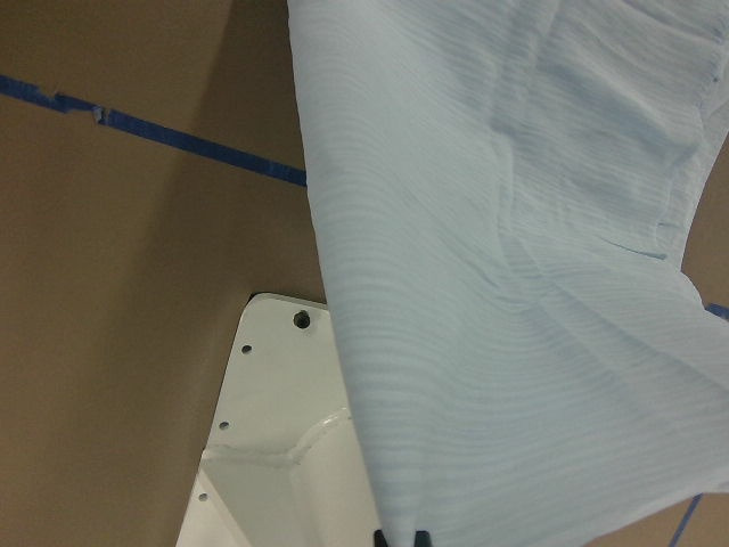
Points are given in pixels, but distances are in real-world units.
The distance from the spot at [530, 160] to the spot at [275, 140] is 179 millimetres.
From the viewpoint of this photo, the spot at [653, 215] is 421 millimetres away.
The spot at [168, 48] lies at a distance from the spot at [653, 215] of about 372 millimetres.
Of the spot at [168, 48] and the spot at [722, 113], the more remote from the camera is the spot at [722, 113].
